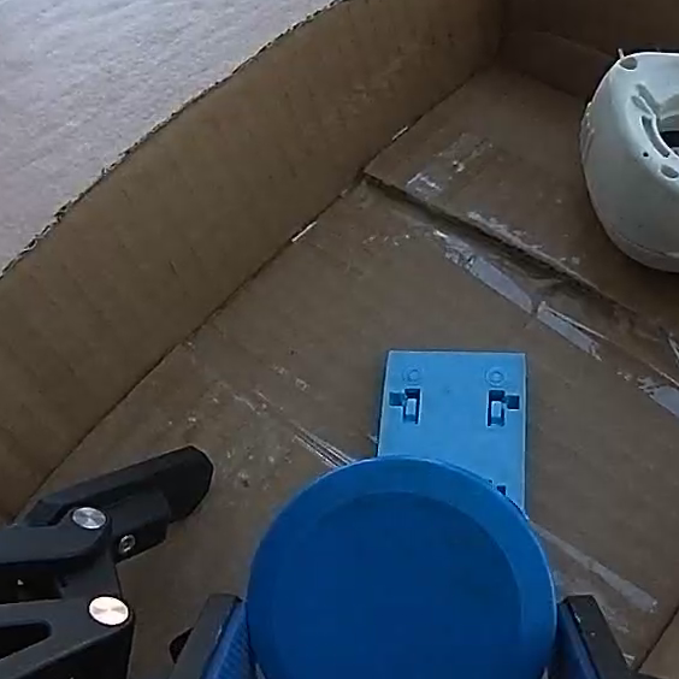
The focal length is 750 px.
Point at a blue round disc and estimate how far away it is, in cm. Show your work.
Position in the image: (397, 592)
Edge pixels: (249, 594), (554, 624)
Apparent size = √((554 − 249)² + (624 − 594)²) = 306 px
Physical size ≈ 4.7 cm
Depth = focal length × physical size / apparent size = 750 × 4.7 / 306 = 11.5 cm
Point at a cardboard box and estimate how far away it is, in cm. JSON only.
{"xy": [371, 190], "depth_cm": 23.5}
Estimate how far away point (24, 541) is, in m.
0.126
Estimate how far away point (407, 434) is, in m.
0.185
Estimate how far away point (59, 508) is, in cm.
14.0
